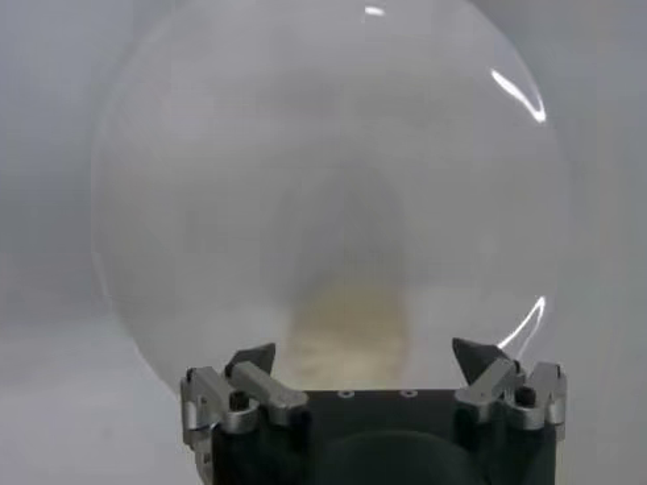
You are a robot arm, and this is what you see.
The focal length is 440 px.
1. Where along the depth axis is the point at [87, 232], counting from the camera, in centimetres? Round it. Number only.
27
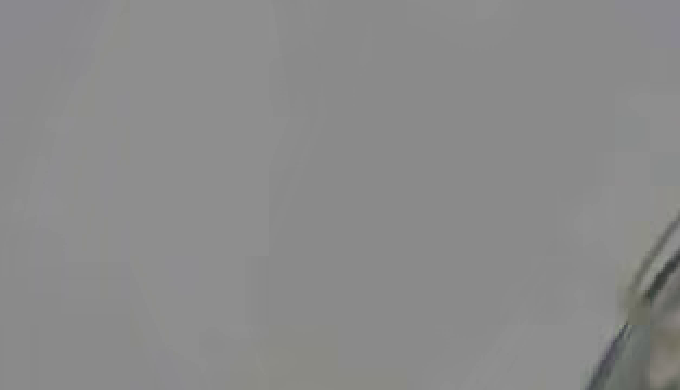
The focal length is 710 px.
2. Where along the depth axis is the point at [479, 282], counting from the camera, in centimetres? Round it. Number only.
62
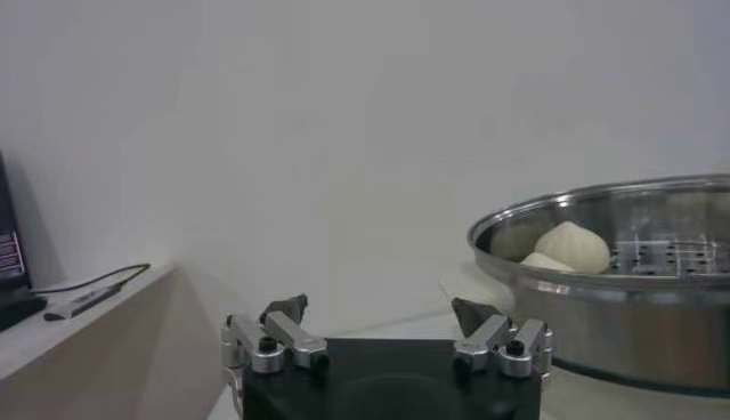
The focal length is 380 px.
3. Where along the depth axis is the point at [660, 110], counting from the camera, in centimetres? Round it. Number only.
62
